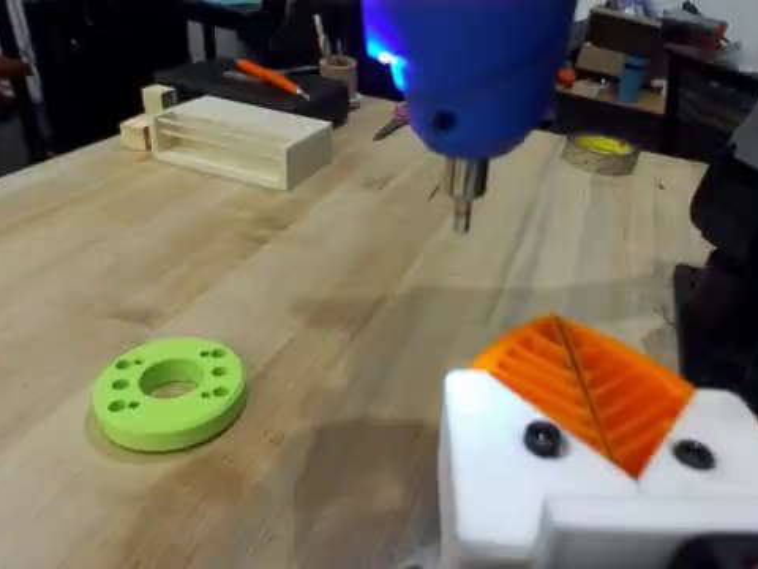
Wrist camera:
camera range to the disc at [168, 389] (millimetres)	374
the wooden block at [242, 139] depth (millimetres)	664
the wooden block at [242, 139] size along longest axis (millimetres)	213
